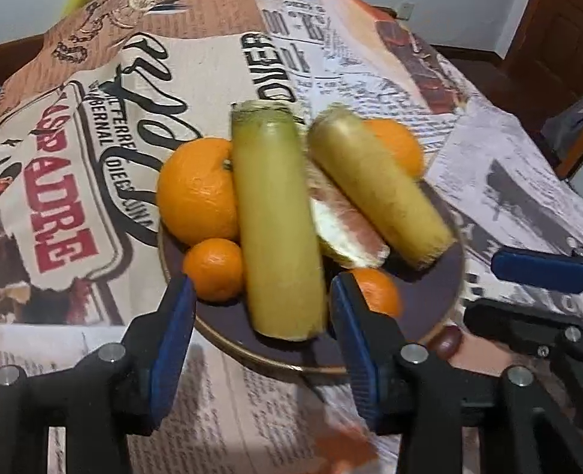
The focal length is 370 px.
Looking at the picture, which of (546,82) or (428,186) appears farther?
(546,82)

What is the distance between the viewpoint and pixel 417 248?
0.200 meters

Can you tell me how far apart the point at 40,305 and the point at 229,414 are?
4.50 inches

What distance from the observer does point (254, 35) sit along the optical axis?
1.253ft

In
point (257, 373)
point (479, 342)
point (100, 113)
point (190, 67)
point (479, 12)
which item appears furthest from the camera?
point (479, 12)

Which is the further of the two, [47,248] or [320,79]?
[320,79]

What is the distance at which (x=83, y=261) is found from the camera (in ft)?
0.614

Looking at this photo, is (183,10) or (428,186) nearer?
(428,186)

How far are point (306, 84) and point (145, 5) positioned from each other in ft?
0.841

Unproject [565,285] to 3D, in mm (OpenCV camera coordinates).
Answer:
(133, 28, 142)

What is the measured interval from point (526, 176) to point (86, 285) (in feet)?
1.332

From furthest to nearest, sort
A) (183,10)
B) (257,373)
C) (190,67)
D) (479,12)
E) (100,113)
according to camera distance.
(479,12)
(183,10)
(190,67)
(100,113)
(257,373)

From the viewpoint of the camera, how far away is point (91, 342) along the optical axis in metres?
0.163

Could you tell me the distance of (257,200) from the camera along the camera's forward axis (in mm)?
166

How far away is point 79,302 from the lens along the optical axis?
172 mm

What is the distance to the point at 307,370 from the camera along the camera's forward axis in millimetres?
164

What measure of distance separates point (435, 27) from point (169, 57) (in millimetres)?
1823

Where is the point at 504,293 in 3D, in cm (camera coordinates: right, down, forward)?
(15.1, 4.4, 22.9)

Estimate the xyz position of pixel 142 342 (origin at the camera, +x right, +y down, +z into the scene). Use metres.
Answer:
(-0.036, 0.027, 0.084)

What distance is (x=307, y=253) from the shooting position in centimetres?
16.7

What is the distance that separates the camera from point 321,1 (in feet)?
1.594

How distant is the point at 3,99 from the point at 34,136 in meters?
0.198

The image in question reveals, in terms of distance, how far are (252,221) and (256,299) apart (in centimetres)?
3.6
